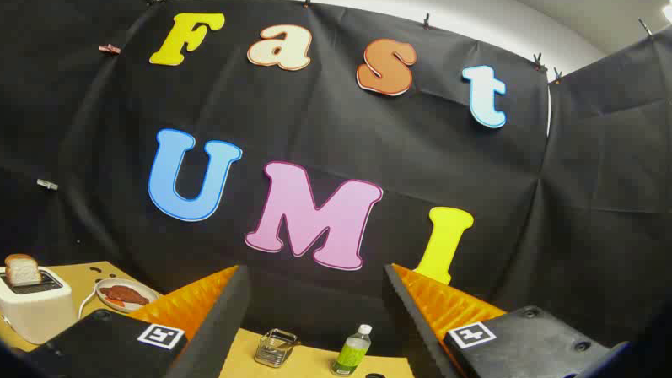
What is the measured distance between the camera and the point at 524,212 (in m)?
0.756

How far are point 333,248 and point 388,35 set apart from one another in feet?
2.732

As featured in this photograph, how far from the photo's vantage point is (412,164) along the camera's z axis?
773 millimetres

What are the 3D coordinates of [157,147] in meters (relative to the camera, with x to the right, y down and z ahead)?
(-0.607, -0.145, 0.789)

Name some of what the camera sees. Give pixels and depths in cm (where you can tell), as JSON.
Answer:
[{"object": "small glass container", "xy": [276, 348]}, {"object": "plate", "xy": [132, 307]}, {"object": "bread slice", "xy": [22, 270]}, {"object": "white toaster", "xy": [32, 305]}, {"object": "green bottle", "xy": [352, 351], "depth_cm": 54.6}]

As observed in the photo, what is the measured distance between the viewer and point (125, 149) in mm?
788

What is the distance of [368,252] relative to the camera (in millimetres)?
755

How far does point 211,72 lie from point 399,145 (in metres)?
0.696

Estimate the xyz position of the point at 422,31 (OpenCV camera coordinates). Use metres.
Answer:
(0.332, -0.648, 0.822)

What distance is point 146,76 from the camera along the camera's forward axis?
812mm

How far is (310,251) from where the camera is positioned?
0.759 metres

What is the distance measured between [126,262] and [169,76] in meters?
0.816

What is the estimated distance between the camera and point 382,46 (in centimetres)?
81.3

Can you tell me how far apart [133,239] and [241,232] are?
17.04 inches

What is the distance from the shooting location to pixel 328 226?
760 mm
